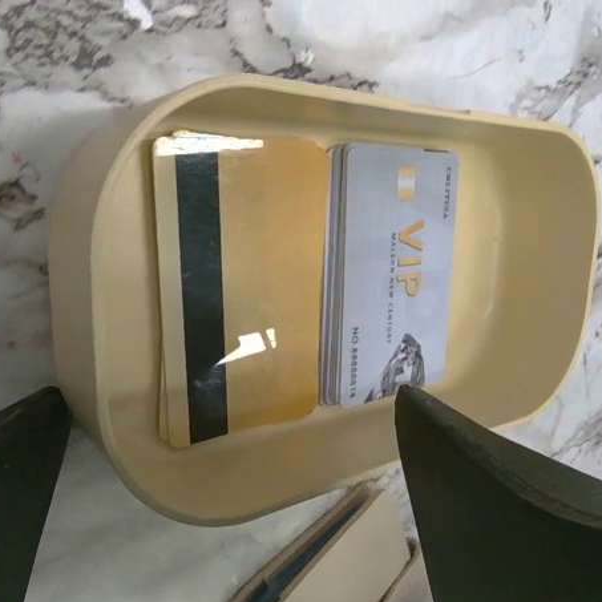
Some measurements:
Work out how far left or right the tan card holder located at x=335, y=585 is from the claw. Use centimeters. Right: 3.5 centimetres
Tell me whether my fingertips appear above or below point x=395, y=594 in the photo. Above
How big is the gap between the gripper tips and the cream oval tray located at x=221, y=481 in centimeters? 2.6 centimetres
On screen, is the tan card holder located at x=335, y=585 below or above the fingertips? Below
